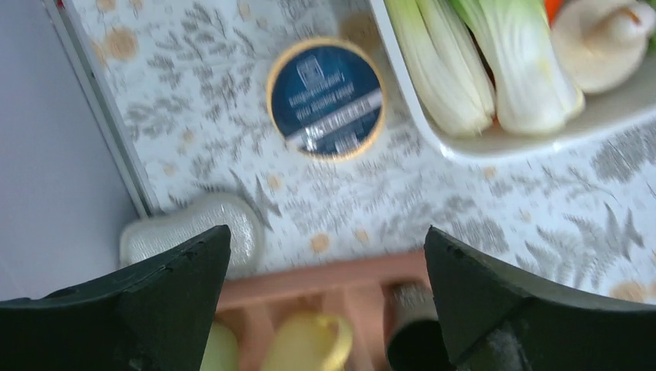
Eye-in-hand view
With respect to the picture, does the mug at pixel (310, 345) head down or up to reach the white dish at pixel (620, 110)?
up

In the picture, would the mug be moved right or left to get to the leek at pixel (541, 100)?
right

In this frame, does nudging the white dish at pixel (620, 110) right put more distance between it and the gripper? True or false?
True.

For moving the mug to the leek, state the direction in the image: up or down.
up

Would a 300 millimetres advance along the gripper axis move the fingertips beyond the level of the white dish at pixel (620, 110)? True or false?
True.

